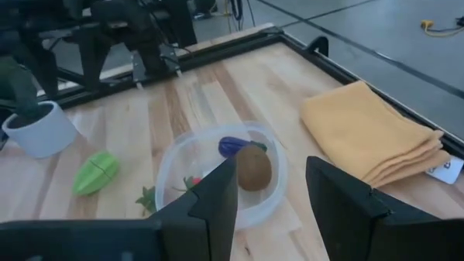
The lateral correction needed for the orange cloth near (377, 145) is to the right.
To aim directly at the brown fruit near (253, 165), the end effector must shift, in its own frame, down.
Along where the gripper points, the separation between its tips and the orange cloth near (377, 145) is 217mm.
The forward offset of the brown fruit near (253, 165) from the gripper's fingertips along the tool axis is 191mm.
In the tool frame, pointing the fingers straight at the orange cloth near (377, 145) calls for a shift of 166mm to the right and 93mm down.
